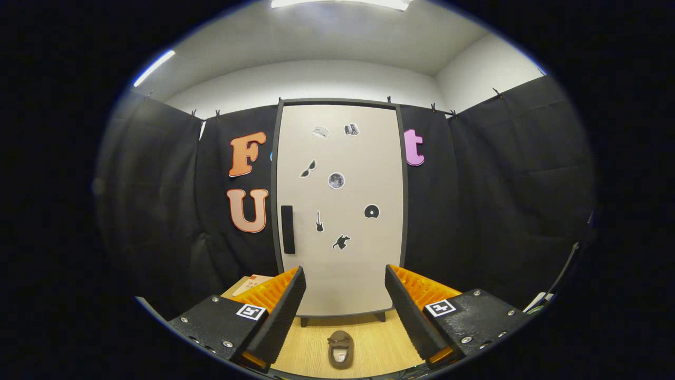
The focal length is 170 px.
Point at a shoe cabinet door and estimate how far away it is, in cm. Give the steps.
Location: (340, 211)
Edges: (272, 208), (406, 208)
Span in pixels = 406 - 272 = 134 px
Actual span ≈ 37.1 cm
Depth = focal length × actual span / span in pixels = 170 × 37.1 / 134 = 47.1 cm
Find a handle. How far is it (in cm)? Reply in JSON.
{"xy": [288, 230], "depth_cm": 41.2}
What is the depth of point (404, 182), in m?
0.470
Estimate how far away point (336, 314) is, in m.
0.479
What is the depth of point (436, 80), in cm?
111.5
